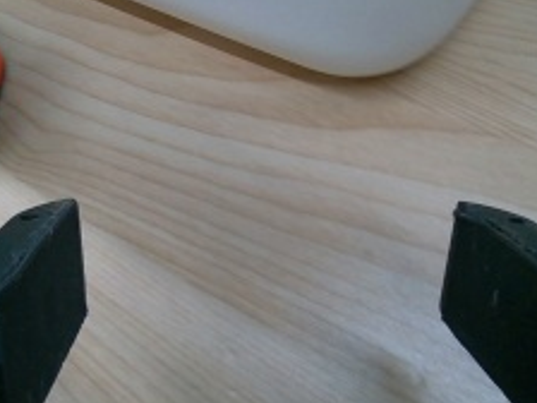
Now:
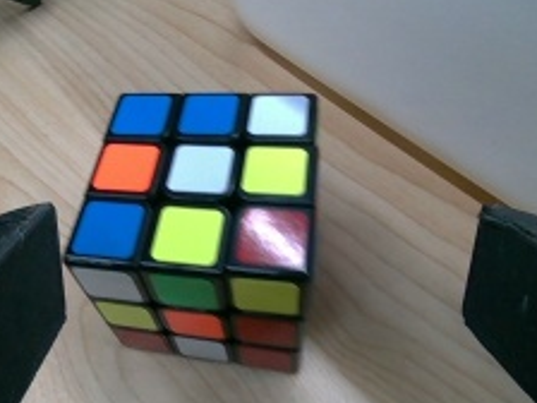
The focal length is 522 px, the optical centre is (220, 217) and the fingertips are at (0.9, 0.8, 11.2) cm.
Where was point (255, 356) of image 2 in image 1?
out of view
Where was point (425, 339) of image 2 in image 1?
[94, 135]
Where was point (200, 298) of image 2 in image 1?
out of view
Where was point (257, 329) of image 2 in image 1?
out of view
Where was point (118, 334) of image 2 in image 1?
out of view
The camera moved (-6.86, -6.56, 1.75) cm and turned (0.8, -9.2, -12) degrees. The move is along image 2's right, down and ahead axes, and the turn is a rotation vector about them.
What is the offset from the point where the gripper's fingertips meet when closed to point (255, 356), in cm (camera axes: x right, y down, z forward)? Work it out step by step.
Match in image 1: out of view, so can't triangulate
Depth ≈ 14.6 cm
Right of the camera = (x - centre x) * depth / focal length = (255 - 220) * 14.6 / 522 = 1.0 cm
Down from the camera = (y - centre y) * depth / focal length = (356 - 217) * 14.6 / 522 = 3.9 cm
Offset = (right, down, depth) - fingertips = (1.0, 3.9, 14.6) - (0.9, 0.8, 11.2) = (0.1, 3.1, 3.4) cm
If I closed now, would that point be between the fingertips? no
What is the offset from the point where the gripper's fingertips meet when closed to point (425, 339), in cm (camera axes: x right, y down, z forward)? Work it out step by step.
Match in image 1: (94, 135)
Lens distortion: small
With the camera's turn undone = (94, 135) rotated by (-0.8, 9.2, 12) degrees = (198, 129)
Shift in x = 198 - 425 = -227 px
Pixels from centre = 198 - 220 = -22 px
Depth = (focal length * move right - pixels from centre * move ahead) / shift = (522 * (-6.86) - (-22) * 1.75) / (-227) = (-3580.92 - (-38.5)) / (-227) = -3542.42 / (-227) = 15.6 cm
Right of the camera = (x - centre x) * depth / focal length = (425 - 220) * 15.6 / 522 = 6.1 cm
Down from the camera = (y - centre y) * depth / focal length = (339 - 217) * 15.6 / 522 = 3.6 cm
Offset = (right, down, depth) - fingertips = (6.1, 3.6, 15.6) - (0.9, 0.8, 11.2) = (5.2, 2.8, 4.4) cm
If I closed now, would that point be between the fingertips? no
